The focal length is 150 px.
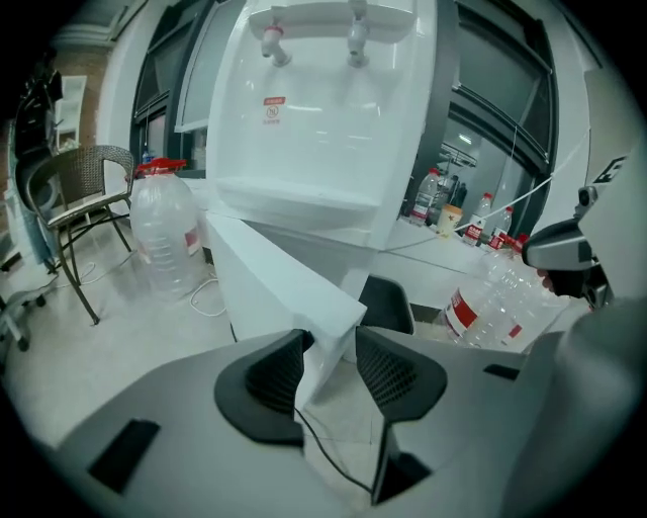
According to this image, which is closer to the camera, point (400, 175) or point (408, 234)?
point (400, 175)

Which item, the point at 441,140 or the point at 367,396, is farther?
the point at 441,140

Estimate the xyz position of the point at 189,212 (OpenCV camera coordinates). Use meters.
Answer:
(-0.509, -0.167, 0.448)

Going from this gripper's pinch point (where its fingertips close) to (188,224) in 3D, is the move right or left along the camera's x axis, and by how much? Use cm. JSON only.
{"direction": "left", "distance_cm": 52.5}

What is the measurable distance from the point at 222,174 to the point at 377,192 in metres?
0.251

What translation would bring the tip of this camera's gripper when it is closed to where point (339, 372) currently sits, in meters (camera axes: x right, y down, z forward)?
(0.035, 0.311, 0.304)

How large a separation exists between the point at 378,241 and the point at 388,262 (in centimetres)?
35.9

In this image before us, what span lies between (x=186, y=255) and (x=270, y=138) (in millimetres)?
572

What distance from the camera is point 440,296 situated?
57.0 cm

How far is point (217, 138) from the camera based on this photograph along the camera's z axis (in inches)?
6.96

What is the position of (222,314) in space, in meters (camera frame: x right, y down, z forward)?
(-0.383, 0.212, 0.488)

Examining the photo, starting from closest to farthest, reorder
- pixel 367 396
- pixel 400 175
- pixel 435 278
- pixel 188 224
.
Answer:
pixel 400 175 → pixel 367 396 → pixel 188 224 → pixel 435 278

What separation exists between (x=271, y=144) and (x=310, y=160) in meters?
0.071

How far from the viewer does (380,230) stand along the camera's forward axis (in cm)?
20.7

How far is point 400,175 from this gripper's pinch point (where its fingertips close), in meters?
0.194

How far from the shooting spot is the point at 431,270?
530mm

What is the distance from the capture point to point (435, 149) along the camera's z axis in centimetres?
50.3

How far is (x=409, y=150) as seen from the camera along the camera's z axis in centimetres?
15.4

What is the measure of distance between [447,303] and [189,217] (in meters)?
1.137

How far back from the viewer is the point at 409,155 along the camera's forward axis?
0.157 meters

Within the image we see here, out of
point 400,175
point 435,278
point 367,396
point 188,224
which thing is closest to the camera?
point 400,175

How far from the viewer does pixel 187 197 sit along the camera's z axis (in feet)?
1.415

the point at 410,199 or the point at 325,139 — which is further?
the point at 410,199

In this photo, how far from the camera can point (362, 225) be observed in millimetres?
209

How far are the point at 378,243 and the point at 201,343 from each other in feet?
1.961

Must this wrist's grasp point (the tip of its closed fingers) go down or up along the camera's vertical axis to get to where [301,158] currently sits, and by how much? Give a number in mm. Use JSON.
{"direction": "up", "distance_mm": 202}

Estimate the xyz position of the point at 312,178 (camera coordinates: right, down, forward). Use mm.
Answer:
(-19, -119, 214)
